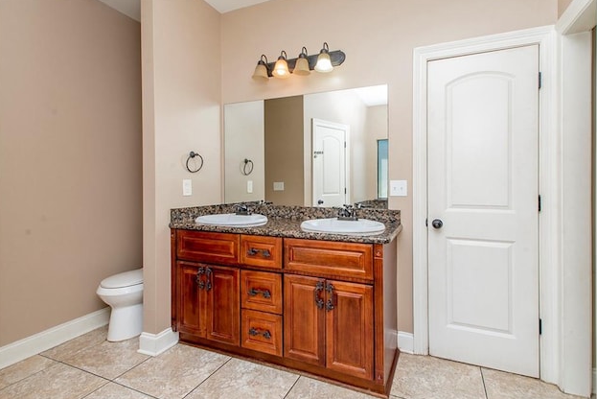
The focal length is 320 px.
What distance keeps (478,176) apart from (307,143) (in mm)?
1180

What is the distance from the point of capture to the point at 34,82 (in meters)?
2.11

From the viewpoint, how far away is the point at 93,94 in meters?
2.48

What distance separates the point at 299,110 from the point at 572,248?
189 cm

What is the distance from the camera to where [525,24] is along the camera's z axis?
180cm

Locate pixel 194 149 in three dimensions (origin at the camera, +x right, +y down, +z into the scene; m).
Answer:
(-0.80, -0.39, 2.44)

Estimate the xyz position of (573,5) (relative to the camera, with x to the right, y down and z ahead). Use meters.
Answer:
(1.33, -0.94, 1.52)

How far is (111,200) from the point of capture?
2.63m

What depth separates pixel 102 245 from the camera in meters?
2.57

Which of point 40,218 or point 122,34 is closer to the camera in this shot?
point 40,218

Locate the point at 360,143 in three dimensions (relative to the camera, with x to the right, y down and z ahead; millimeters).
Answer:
(446, -401, 2260)

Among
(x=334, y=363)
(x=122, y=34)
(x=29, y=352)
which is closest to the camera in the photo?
(x=334, y=363)

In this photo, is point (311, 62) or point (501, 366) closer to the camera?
point (501, 366)

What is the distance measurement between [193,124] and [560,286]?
8.43ft

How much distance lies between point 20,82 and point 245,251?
1.80 meters

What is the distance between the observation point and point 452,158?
1.97 meters

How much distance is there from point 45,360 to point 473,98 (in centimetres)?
313

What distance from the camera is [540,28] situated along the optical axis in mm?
1756

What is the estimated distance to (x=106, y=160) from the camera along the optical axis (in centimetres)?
259

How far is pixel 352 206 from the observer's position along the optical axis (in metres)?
2.26

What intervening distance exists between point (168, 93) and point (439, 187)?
1926mm

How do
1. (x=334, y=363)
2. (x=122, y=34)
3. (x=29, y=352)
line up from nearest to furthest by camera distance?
(x=334, y=363)
(x=29, y=352)
(x=122, y=34)

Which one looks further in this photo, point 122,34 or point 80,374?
point 122,34
